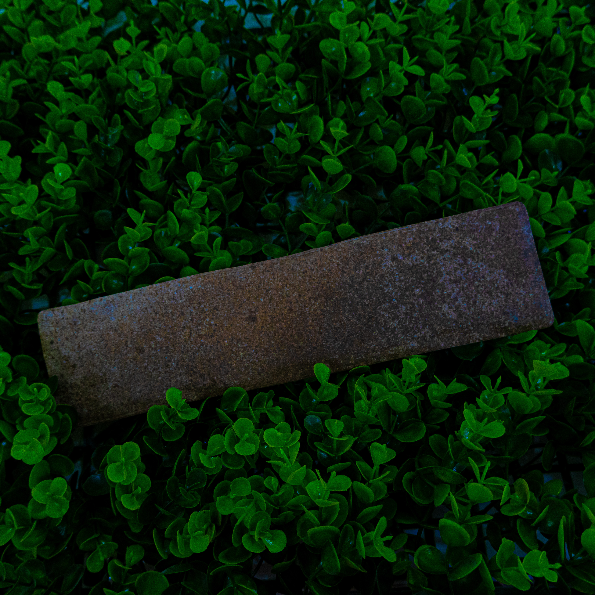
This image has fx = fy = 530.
How far is the spot at pixel (126, 278) located from the rusty brown stone near (299, 313), in millimetres?
roughly 81 millimeters
Estimate the camera's range to the rusty brown stone. I need it in millimetres.
237 millimeters from the camera.
How far away does the spot at pixel (38, 412) sit from the point where this was shot, in millimetres?
It's roughly 212 millimeters from the lens.
What's the camera's distance to the spot at pixel (469, 356), in millimetres?
Around 235 millimeters.
